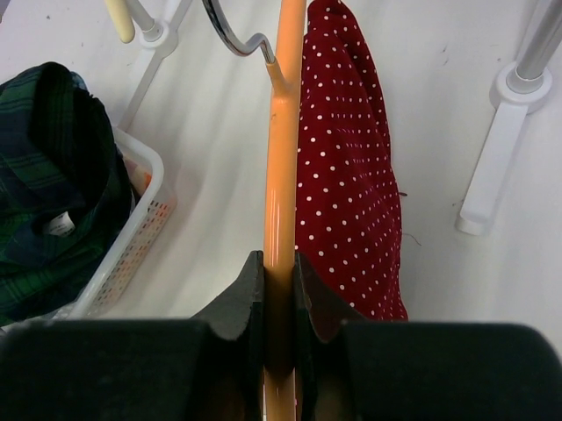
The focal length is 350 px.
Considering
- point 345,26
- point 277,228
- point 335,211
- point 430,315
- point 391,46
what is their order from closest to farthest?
1. point 277,228
2. point 335,211
3. point 345,26
4. point 430,315
5. point 391,46

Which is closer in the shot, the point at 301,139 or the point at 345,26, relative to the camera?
the point at 301,139

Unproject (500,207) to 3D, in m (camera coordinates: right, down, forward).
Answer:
(0.244, -0.008, 0.385)

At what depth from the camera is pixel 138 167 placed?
1.501 ft

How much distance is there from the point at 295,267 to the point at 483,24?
19.27 inches

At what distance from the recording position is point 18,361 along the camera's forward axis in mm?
31

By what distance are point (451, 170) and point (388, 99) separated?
0.410ft

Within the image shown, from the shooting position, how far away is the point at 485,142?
0.404 m

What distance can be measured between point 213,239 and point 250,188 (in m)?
0.086

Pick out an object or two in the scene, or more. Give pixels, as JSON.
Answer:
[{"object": "orange hanger", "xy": [284, 175]}]

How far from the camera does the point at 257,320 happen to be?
8.2 centimetres

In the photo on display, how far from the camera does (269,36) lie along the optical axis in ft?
1.733

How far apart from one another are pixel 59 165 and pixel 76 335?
1.212 feet

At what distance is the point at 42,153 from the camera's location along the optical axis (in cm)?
31.2

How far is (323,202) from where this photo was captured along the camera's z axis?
230 mm

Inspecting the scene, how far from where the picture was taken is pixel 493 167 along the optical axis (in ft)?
1.243

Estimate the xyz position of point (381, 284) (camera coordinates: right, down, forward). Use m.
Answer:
(0.070, 0.051, 0.249)

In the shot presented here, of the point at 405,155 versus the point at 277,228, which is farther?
the point at 405,155
